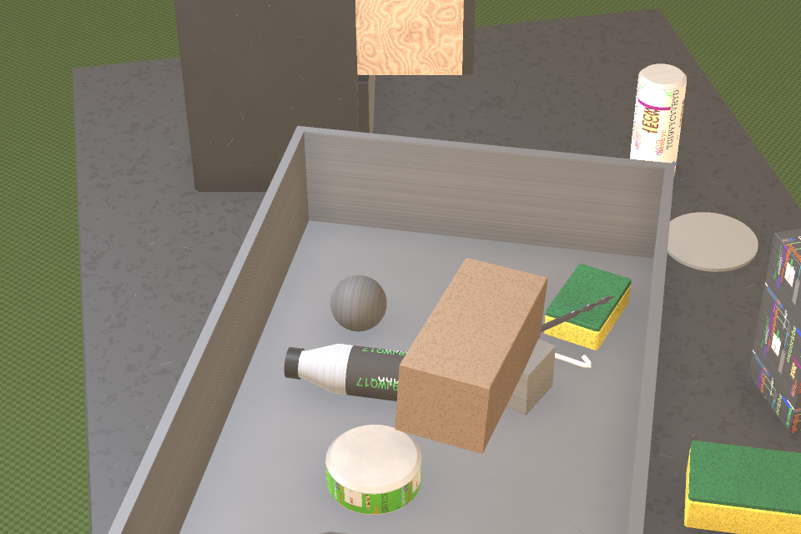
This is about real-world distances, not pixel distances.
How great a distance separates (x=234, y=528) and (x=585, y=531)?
304 mm

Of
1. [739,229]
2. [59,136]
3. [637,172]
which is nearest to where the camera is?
[637,172]

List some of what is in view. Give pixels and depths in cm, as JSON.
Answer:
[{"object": "box", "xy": [471, 355], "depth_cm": 126.1}]

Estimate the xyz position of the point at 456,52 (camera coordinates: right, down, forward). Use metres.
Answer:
(0.061, -0.232, 1.590)

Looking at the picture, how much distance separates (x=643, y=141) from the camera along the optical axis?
166.1cm

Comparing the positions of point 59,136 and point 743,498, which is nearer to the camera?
point 743,498

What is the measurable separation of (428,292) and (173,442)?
39.7cm

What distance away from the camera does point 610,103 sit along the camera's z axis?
1837mm

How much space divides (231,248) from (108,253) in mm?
133

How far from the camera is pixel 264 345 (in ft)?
4.84

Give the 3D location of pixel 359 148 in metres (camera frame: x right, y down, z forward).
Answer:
(-0.044, -0.126, 1.569)

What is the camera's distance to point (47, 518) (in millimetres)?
2526

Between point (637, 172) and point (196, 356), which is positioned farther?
point (637, 172)

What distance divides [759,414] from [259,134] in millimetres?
626

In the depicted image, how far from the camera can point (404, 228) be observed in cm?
162.2

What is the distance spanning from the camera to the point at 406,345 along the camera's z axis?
147.3cm

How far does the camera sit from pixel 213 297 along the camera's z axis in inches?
60.62

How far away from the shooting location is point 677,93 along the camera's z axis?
5.312ft
